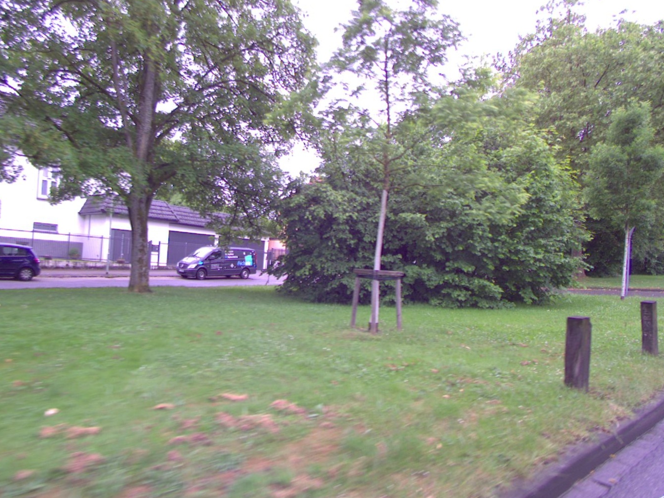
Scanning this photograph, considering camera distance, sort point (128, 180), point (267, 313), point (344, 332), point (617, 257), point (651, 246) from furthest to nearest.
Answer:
point (651, 246) → point (617, 257) → point (128, 180) → point (267, 313) → point (344, 332)

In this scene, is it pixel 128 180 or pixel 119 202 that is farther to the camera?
pixel 119 202

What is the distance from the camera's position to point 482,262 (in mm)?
15198

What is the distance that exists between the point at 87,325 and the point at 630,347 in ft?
26.9

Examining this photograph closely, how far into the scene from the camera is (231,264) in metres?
28.8

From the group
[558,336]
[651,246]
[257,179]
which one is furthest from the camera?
[651,246]

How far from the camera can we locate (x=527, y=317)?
1232cm

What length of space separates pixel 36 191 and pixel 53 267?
7506 mm

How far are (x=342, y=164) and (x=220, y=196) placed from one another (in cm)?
783

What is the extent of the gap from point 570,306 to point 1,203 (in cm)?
3074

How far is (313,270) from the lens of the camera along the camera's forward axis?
56.0 feet

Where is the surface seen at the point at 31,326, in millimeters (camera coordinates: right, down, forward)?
(-4653, 1154, 7180)

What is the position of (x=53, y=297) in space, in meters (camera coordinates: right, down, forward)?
(-6.93, 1.18, 11.64)

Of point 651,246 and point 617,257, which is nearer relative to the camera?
point 617,257

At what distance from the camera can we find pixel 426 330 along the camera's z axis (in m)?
8.70

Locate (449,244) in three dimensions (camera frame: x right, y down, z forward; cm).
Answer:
(344, -13, 1506)

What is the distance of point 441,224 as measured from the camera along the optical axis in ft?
47.0

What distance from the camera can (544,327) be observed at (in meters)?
10.3

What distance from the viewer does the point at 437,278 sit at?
14572mm

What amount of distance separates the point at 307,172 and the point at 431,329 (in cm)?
1022

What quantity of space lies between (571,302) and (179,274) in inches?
798

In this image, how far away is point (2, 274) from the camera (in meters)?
19.6
